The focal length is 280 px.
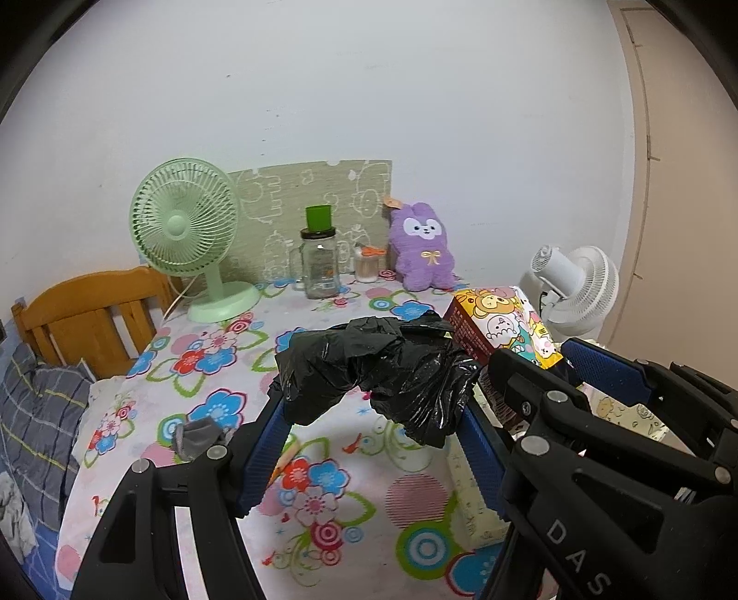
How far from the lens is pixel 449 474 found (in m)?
0.244

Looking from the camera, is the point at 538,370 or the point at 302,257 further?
the point at 302,257

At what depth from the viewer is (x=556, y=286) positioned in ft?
2.230

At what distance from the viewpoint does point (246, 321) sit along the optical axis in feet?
1.667

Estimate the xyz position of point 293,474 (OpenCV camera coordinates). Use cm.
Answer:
(-7.8, 14.9, 24.5)

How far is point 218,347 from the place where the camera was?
433mm

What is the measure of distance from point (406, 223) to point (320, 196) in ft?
0.692

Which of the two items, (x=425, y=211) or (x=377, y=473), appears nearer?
(x=377, y=473)

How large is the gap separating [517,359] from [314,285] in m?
0.505

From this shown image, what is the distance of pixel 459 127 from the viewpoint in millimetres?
575

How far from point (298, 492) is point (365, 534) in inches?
2.95

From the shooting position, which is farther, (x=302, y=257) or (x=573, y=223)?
(x=573, y=223)

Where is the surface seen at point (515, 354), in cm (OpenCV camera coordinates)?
(5.7, 1.3, 10.3)

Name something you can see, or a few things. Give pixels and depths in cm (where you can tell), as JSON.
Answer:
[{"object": "green desk fan", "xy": [189, 231], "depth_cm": 37.9}, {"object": "crumpled black plastic bag", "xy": [378, 369], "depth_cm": 10.1}, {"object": "flowered tablecloth", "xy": [222, 369], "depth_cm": 38.2}, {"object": "purple plush bunny", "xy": [422, 249], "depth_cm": 59.3}, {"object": "small jar", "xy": [369, 263], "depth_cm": 63.2}, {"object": "wooden bed headboard", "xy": [88, 314]}]

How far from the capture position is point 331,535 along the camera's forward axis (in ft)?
0.624

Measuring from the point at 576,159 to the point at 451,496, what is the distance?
3.387 ft

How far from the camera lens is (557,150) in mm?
629

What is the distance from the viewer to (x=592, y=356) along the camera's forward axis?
4.15 inches
